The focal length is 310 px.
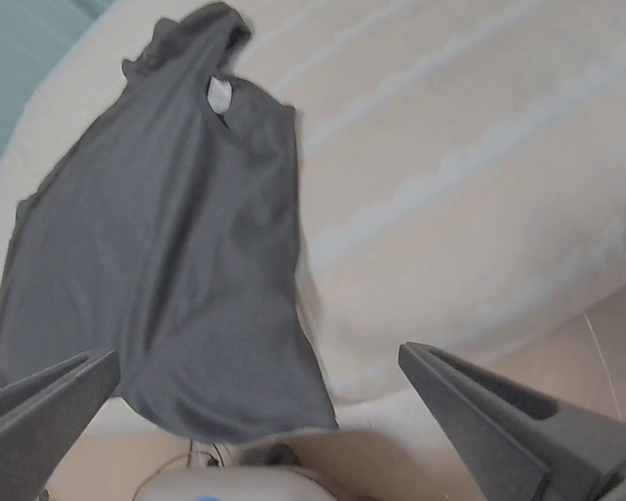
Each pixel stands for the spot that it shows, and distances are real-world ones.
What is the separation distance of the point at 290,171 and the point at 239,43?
202 millimetres

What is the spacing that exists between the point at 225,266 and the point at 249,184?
0.061 meters

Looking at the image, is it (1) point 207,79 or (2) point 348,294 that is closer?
(2) point 348,294

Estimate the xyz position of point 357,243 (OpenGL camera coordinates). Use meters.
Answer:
(0.025, 0.004, -0.176)

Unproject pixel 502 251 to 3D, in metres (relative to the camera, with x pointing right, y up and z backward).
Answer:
(0.094, -0.003, -0.145)

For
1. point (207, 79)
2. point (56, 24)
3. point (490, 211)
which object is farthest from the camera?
point (56, 24)

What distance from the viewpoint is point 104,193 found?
0.307 meters

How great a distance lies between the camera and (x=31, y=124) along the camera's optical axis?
730 mm

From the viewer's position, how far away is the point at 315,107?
21.6 cm

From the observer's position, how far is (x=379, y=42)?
0.676 ft

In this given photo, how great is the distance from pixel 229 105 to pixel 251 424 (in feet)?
0.842

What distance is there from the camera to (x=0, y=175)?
741 mm

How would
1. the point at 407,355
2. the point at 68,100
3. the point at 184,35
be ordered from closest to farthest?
the point at 407,355 < the point at 184,35 < the point at 68,100

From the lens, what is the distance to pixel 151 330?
0.209 m

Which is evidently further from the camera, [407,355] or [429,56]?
[429,56]

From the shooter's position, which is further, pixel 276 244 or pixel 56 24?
pixel 56 24

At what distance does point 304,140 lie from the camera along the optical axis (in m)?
0.211

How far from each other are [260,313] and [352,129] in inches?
5.15

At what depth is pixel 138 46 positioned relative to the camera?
434 mm

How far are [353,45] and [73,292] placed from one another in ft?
1.234

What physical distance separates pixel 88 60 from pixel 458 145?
0.970 metres

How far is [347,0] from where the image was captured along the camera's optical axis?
235 millimetres

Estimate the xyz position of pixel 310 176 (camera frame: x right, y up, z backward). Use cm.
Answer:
(-0.1, 4.9, -20.0)
